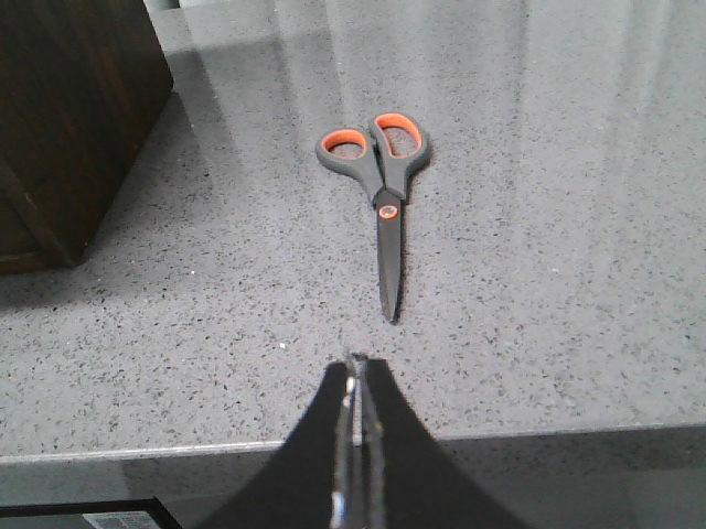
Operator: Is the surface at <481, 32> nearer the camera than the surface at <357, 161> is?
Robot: no
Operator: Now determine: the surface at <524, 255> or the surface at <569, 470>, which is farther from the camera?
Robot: the surface at <524, 255>
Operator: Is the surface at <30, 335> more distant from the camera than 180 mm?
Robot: yes
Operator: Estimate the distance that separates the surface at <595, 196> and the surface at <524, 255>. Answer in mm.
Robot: My estimate is 67 mm.
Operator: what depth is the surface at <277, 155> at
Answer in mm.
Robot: It's roughly 409 mm from the lens.
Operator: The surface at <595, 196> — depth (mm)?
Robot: 322 mm from the camera.
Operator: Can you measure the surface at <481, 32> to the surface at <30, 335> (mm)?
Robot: 460 mm or so.
